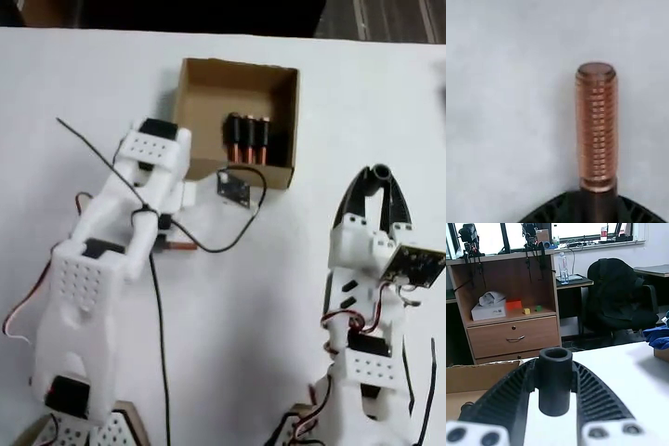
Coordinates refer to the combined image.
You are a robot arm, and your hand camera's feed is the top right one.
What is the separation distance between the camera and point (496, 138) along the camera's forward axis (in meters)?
0.12

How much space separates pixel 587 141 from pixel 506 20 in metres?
0.04

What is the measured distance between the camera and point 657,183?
134mm

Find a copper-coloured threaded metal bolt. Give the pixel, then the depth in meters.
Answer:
(596, 123), 0.107 meters

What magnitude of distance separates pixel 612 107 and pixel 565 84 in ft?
0.05

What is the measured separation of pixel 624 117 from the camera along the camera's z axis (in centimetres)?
12.2

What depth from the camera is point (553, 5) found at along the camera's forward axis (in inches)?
4.15

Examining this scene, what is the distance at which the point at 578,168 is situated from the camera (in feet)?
0.39

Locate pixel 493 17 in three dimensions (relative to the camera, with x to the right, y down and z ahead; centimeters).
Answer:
(-1.5, -2.2, 10.4)

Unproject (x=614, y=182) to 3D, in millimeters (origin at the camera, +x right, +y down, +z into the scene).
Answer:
(16, 20, 117)

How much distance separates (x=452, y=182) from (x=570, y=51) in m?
0.05

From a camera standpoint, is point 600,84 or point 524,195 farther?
point 524,195

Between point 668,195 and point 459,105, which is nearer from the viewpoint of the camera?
point 459,105

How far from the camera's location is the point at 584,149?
113 millimetres

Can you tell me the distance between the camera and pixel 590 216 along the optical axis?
0.385ft

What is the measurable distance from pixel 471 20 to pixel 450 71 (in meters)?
0.01

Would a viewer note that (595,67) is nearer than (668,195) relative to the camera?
Yes

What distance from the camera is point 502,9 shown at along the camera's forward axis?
4.08 inches
